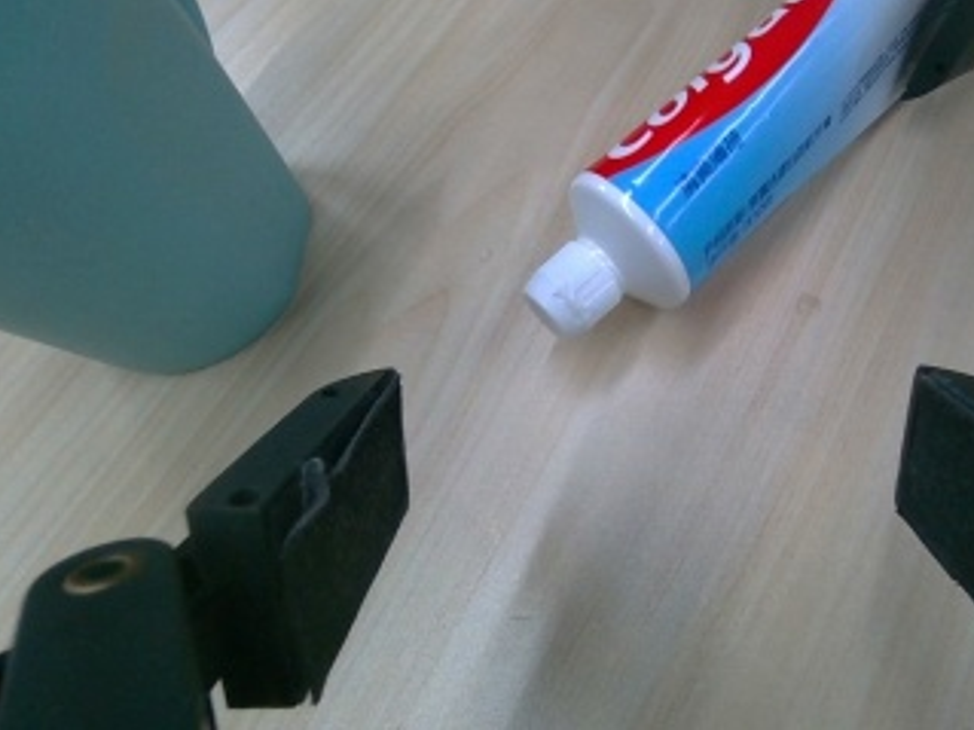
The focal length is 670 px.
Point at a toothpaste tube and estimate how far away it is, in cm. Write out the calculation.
Position in the image: (700, 172)
Opposite edges: (677, 95), (777, 202)
Size in pixels = √((777 − 677)² + (202 − 95)²) = 146 px
True size ≈ 3.3 cm
Depth = focal length × true size / size in pixels = 670 × 3.3 / 146 = 15.1 cm
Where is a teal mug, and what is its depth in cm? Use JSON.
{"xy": [129, 212], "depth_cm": 12.7}
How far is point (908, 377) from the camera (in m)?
0.16
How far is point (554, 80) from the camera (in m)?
0.20
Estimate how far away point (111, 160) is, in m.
0.12
